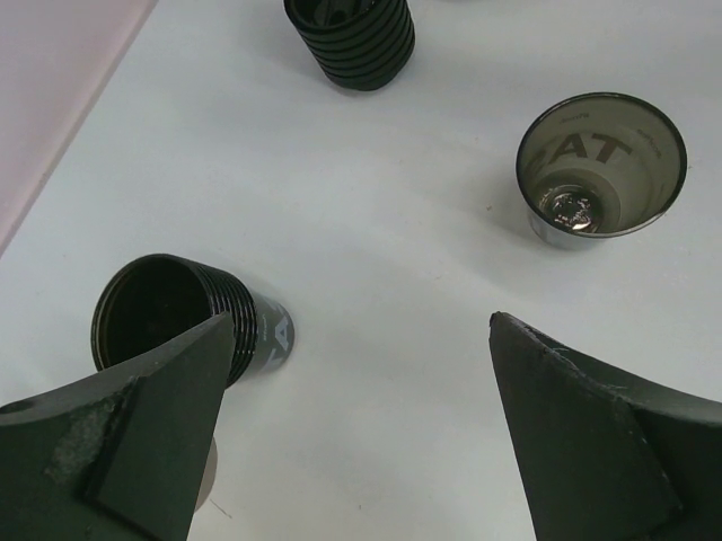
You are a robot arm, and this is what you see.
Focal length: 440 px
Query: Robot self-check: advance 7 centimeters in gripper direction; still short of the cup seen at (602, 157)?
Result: Yes
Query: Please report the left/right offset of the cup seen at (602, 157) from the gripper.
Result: Right: 17.0 centimeters
